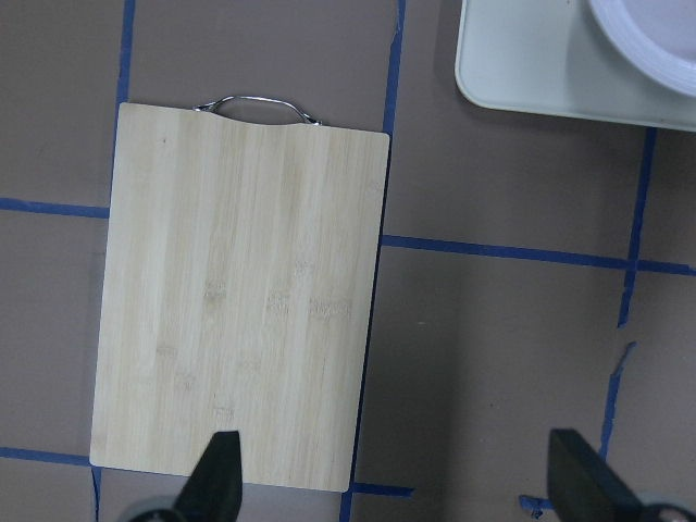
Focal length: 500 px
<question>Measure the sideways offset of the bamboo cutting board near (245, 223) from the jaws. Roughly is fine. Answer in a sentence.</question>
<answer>The horizontal offset in the image from the tool tip to the bamboo cutting board is 11 centimetres left.</answer>
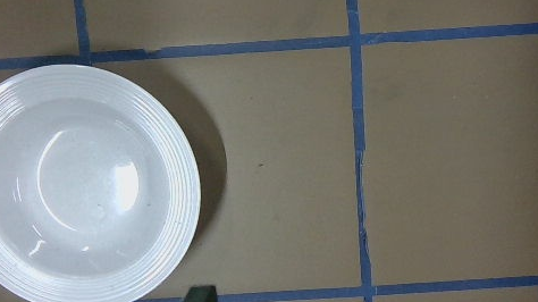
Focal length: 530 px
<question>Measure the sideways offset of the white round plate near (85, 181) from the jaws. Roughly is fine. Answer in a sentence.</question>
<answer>The horizontal offset in the image from the tool tip to the white round plate is 25 centimetres left.</answer>
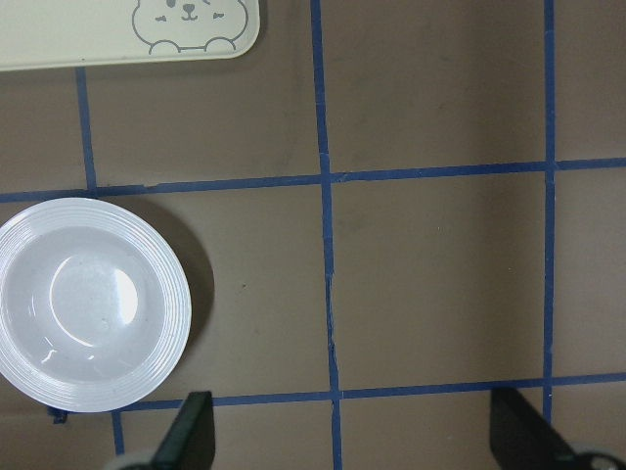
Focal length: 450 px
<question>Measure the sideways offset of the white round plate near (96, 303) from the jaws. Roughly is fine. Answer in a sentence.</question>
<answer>The horizontal offset in the image from the tool tip to the white round plate is 25 centimetres left.</answer>
